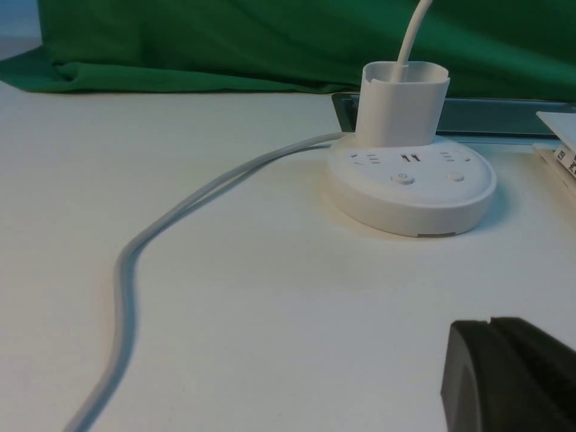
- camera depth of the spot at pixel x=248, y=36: 58.8 cm
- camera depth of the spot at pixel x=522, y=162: 50.5 cm
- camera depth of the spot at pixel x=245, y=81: 60.3 cm
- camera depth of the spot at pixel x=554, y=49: 59.4 cm
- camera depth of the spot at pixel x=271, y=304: 32.9 cm
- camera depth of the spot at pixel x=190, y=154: 48.0 cm
